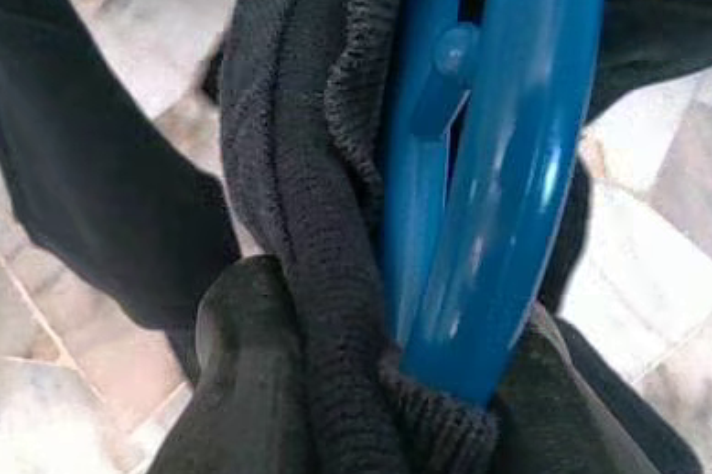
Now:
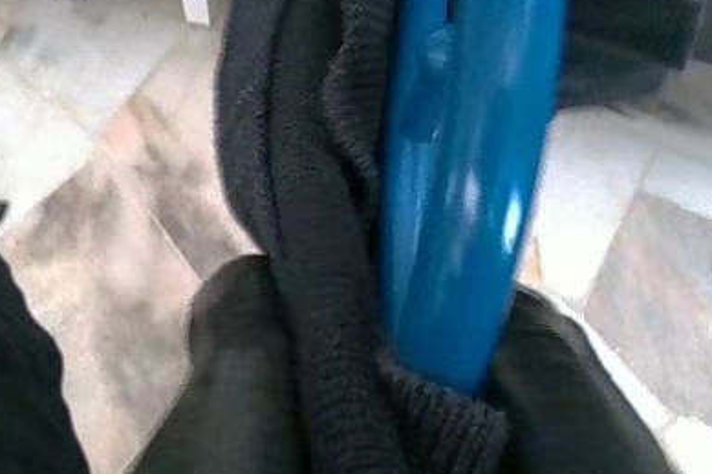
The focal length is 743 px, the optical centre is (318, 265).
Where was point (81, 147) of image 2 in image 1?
[177, 84]
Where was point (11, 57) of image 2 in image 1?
[111, 17]
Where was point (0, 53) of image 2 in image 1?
[102, 14]
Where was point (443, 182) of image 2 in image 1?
on the gripper
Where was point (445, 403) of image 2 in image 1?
on the gripper
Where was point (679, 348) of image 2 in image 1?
out of view
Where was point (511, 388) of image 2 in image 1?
on the gripper
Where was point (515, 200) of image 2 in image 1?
moved
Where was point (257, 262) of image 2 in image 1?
on the gripper
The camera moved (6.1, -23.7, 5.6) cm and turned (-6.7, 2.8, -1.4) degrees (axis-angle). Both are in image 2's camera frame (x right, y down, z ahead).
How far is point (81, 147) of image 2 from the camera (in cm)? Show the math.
Same point in image 1: (177, 84)
Lens distortion: small
Corrected for the turn = (177, 84) rotated by (6.7, -2.8, 1.4) degrees = (139, -18)
Parallax in y = -18 − 147 = -165 px
Pixels from centre = -18 − 265 = -283 px
Depth = (focal length × move down − pixels from centre × move ahead) / parallax = (743 × (-23.7) − (-283) × 5.6) / (-165) = (-17609.1 − (-1584.8)) / (-165) = -16024.3 / (-165) = 97.1 cm
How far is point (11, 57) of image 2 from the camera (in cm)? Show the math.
Same point in image 1: (111, 17)
Lens distortion: small
Corrected for the turn = (111, 17) rotated by (6.7, -2.8, 1.4) degrees = (68, -95)
Parallax in y = -95 − 57 = -152 px
Pixels from centre = -95 − 265 = -360 px
Depth = (focal length × move down − pixels from centre × move ahead) / parallax = (743 × (-23.7) − (-360) × 5.6) / (-152) = (-17609.1 − (-2016)) / (-152) = -15593.1 / (-152) = 102.6 cm
